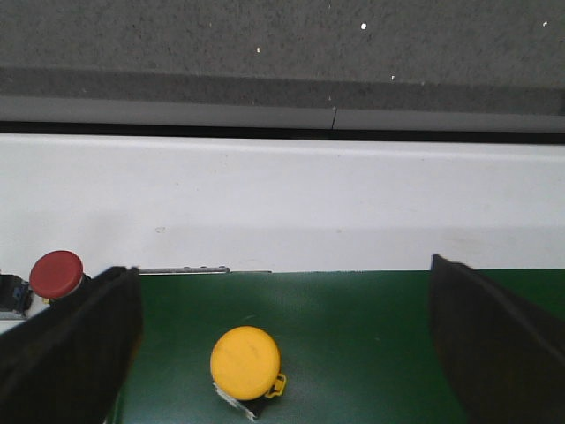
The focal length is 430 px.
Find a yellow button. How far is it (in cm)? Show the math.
Position in the image: (245, 355)
Opposite edges: (216, 343), (275, 382)
Size in the image = sqrt((275 - 216)^2 + (382 - 343)^2) = 71 px
Physical size: about 4.4 cm
Distance from the camera = focal length * physical size / size in the image = 430 * 4.4 / 71 = 26.6 cm
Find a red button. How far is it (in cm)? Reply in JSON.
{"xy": [56, 276], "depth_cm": 32.4}
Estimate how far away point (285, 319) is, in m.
0.32
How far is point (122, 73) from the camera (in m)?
0.41
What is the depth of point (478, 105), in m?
0.44
